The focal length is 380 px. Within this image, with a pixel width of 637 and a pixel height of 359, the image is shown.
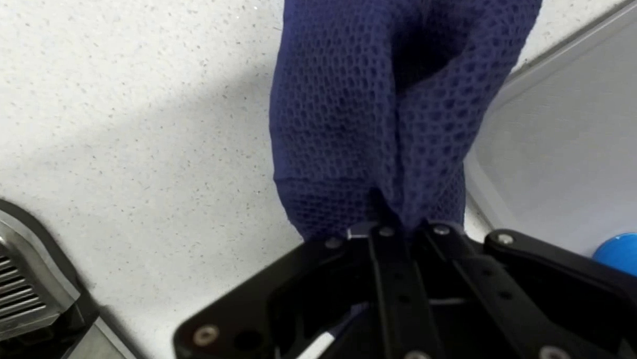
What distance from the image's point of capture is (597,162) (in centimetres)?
32.4

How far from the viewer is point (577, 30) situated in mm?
276

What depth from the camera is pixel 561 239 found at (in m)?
0.364

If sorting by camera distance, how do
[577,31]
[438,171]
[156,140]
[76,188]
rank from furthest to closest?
[76,188] → [156,140] → [577,31] → [438,171]

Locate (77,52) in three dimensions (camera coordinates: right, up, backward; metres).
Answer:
(-0.182, 0.096, -0.291)

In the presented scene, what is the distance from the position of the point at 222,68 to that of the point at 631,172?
354 millimetres

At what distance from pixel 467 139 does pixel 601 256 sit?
1.067ft

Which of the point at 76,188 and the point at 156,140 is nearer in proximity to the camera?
the point at 156,140

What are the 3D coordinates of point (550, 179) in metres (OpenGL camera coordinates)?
(0.202, 0.000, -0.333)

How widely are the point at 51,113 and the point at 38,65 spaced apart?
3.9cm

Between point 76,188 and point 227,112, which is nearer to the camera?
point 227,112

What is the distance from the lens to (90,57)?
29.2 cm

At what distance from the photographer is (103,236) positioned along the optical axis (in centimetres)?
37.5

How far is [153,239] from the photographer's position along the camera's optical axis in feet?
1.233

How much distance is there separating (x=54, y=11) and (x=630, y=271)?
50.5 centimetres

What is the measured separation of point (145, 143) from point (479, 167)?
0.286m

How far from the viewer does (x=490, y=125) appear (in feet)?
1.018

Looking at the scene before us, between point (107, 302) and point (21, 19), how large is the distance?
0.283 meters

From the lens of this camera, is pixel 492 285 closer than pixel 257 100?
Yes

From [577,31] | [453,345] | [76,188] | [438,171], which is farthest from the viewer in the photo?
[76,188]

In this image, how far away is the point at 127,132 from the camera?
321 mm

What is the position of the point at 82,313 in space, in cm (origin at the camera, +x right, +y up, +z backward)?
(-23.7, -13.4, -39.1)

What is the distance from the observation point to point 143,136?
0.323m
